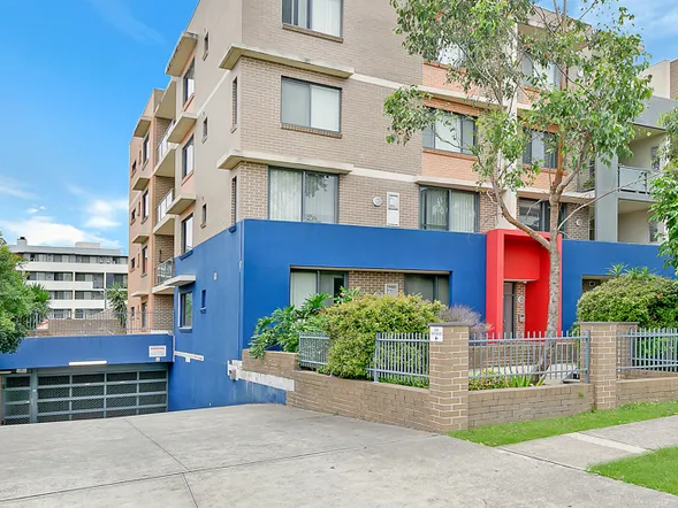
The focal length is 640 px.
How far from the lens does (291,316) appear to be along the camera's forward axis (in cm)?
1644

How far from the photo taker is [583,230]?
23.8 m

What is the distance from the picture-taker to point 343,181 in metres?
19.3

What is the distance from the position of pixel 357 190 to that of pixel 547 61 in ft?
22.9

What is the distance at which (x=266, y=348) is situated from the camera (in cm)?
1653

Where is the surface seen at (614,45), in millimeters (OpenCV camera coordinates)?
(5693, -4324, 12770)

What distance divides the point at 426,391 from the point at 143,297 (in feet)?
93.5

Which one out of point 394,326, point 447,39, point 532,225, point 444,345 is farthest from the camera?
point 532,225

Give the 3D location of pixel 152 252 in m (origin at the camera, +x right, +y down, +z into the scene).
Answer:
(-8.92, -0.11, 31.65)

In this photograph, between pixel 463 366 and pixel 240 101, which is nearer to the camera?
pixel 463 366

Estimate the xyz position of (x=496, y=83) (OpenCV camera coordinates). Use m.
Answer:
(3.64, -3.95, 14.48)

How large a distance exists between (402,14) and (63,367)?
19.5 m

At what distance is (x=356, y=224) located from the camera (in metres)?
19.1

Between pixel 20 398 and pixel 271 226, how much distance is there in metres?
14.7

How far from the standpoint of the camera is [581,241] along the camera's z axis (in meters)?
22.3

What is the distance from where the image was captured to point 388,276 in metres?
19.7

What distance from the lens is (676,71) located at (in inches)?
1160

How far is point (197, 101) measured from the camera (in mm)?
23234

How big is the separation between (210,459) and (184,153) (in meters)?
19.3

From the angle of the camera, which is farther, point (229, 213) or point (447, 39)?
point (229, 213)

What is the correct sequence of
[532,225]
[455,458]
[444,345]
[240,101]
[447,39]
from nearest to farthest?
1. [455,458]
2. [444,345]
3. [447,39]
4. [240,101]
5. [532,225]

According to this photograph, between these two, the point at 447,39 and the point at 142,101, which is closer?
the point at 447,39

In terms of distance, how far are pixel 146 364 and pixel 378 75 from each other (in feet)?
50.1
